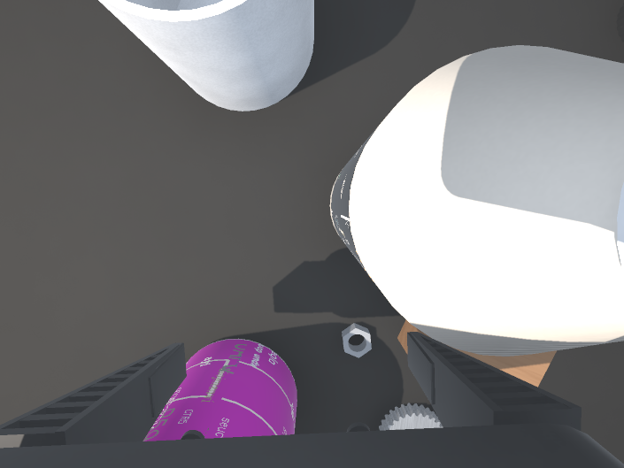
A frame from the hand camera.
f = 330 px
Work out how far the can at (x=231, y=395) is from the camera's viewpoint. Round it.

14 centimetres.

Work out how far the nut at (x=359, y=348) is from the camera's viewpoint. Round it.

20 centimetres.

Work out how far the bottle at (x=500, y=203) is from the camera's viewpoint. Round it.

4 centimetres.

